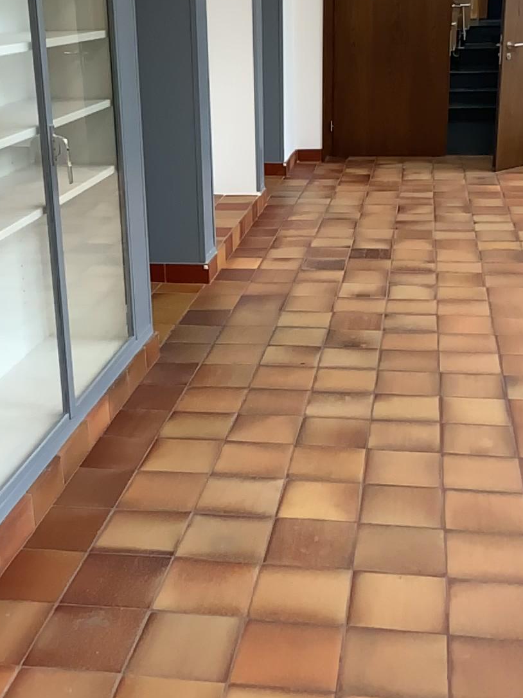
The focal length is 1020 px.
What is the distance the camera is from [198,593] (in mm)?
2710

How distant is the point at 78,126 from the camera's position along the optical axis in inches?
137

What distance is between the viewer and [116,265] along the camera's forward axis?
4.05 m

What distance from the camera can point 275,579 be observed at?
2.77 metres

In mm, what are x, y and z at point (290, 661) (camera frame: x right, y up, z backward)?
(66, -730, -2439)

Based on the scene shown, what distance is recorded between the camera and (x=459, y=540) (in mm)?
2945

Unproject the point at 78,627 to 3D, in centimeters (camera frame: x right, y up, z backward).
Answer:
(-46, -69, -257)

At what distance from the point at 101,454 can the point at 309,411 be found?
2.64 feet

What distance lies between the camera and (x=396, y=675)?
93.9 inches

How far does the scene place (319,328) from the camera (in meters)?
4.72

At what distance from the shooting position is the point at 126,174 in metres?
3.92

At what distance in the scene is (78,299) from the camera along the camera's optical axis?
3954 millimetres

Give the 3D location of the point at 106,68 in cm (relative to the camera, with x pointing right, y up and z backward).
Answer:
(-56, 101, -362)

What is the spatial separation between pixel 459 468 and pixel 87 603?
4.35ft
